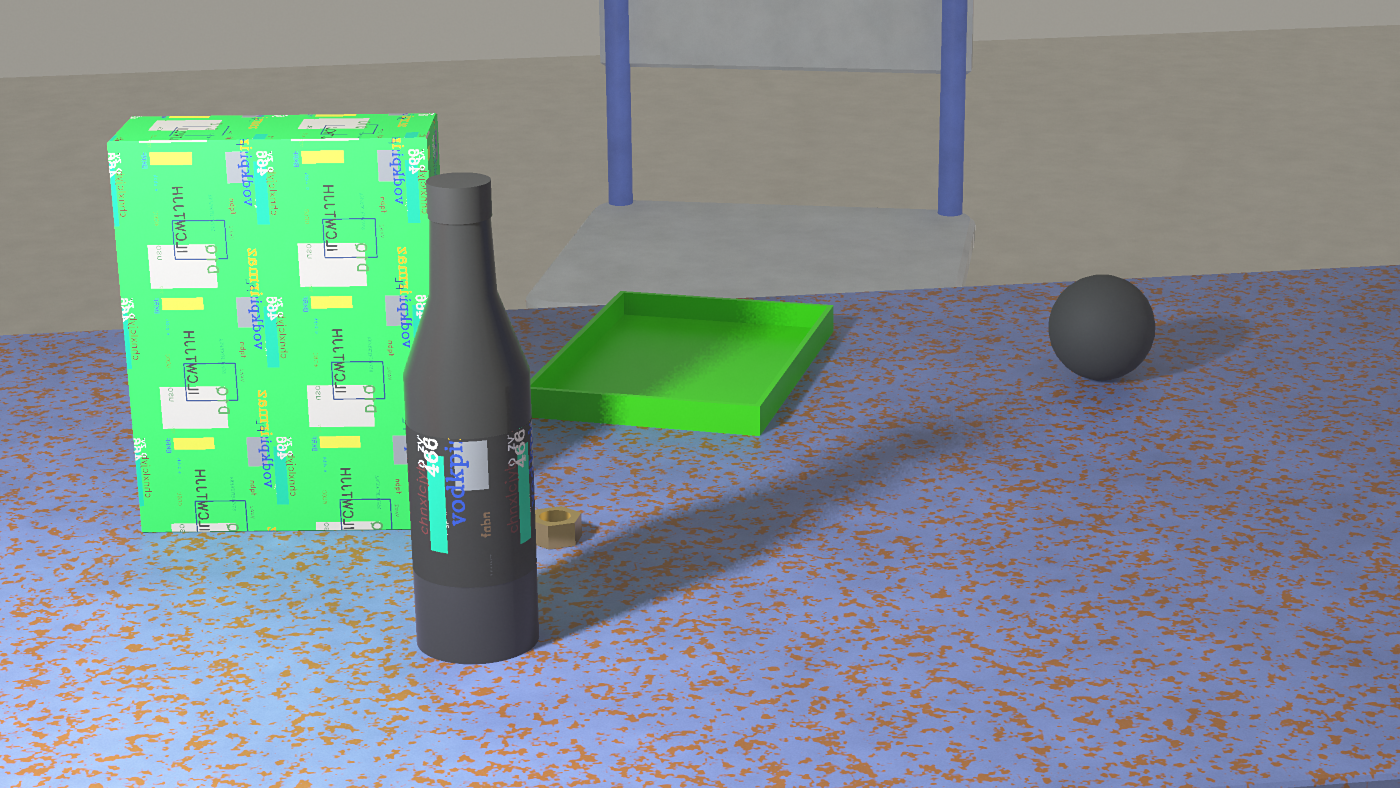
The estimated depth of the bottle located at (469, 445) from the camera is 1.17 m.
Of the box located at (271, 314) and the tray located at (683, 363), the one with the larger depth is the tray.
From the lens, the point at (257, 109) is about 5.51 m away.
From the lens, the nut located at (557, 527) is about 1.34 m away.
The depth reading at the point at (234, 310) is 1.33 m.
